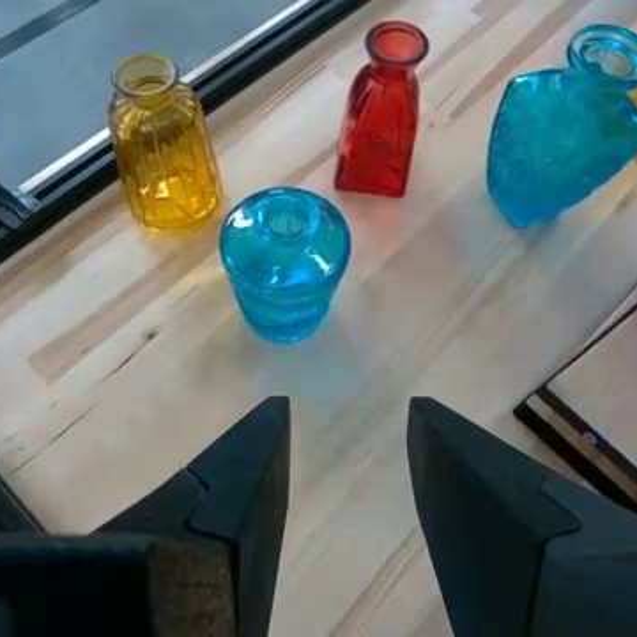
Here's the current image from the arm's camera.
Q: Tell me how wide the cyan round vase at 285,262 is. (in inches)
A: 2.5 in, roughly.
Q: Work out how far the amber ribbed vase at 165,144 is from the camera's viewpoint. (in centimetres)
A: Estimated at 33.3 cm.
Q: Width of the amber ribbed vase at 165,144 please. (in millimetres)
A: 56 mm or so.
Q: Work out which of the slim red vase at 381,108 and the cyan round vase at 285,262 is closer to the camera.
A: It's the cyan round vase.
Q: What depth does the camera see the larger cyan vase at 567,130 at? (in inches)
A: The larger cyan vase at 567,130 sits about 12.9 in away.
